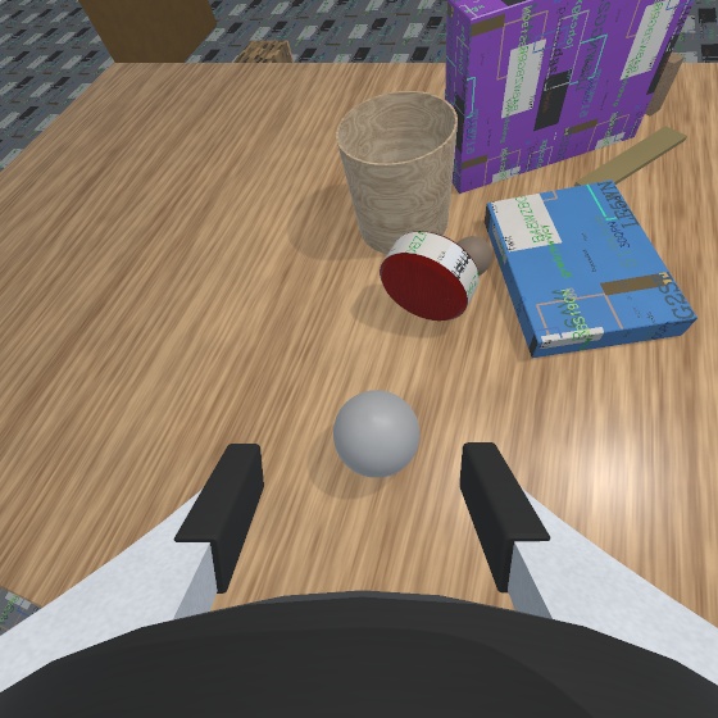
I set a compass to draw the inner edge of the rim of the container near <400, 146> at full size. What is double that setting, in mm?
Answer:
106 millimetres
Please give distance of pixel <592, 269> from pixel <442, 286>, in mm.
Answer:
143 millimetres
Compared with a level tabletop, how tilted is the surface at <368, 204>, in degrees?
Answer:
87°
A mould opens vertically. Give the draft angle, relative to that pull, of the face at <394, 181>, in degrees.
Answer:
2°
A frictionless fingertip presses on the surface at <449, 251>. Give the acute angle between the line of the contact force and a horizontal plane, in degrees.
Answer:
65°
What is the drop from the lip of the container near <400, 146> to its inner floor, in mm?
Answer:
106 millimetres
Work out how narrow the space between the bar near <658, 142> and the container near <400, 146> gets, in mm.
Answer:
142 millimetres
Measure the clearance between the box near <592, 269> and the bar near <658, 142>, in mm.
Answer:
6 millimetres
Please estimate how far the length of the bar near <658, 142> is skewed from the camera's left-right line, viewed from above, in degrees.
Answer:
33°
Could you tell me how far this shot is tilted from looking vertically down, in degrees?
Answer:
31°
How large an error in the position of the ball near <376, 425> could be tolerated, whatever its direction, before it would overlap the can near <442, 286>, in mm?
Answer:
97 millimetres
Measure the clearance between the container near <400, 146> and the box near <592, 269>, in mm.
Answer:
38 millimetres
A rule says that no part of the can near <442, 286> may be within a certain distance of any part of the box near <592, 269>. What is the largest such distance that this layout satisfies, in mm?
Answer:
37 millimetres
